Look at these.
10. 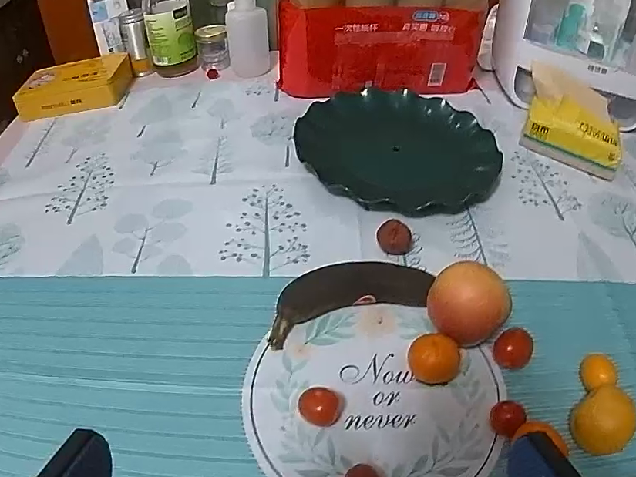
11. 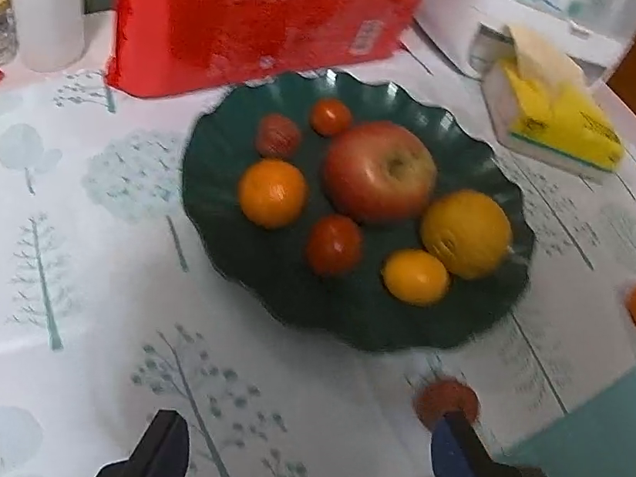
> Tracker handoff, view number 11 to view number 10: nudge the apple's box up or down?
down
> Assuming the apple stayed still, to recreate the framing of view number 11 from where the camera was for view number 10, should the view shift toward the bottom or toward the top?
toward the bottom
